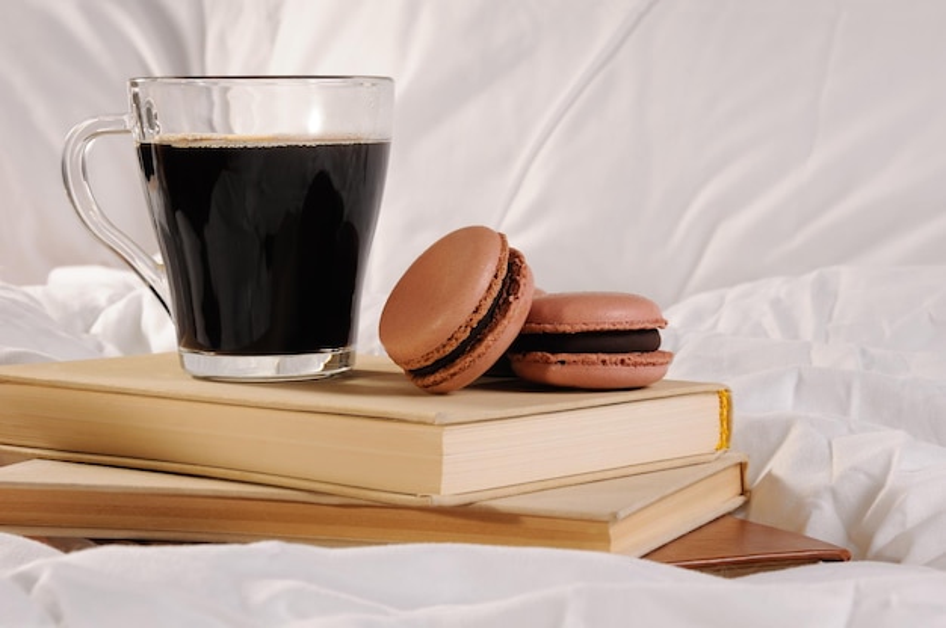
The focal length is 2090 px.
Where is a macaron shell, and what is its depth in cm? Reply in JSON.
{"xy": [593, 369], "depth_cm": 64.6}
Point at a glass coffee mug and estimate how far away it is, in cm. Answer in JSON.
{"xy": [253, 213], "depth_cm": 66.4}
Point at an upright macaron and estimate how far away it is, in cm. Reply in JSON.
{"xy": [457, 308], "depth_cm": 62.8}
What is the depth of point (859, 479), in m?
0.681
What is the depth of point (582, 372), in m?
0.646
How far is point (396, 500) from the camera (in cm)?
59.8
